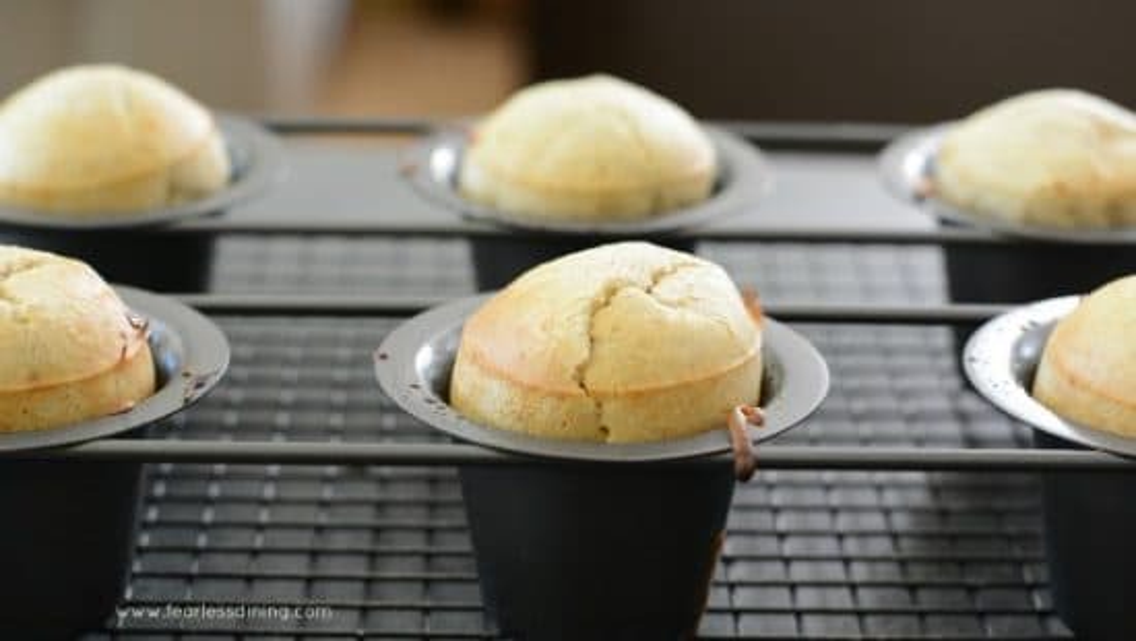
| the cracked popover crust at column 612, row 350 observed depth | 59.2 centimetres |
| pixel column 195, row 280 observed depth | 73.6 centimetres |
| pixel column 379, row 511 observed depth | 68.1 centimetres |
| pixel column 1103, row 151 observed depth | 72.7 centimetres |
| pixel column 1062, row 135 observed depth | 73.2 centimetres |
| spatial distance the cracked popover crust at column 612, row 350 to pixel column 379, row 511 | 11.4 centimetres |
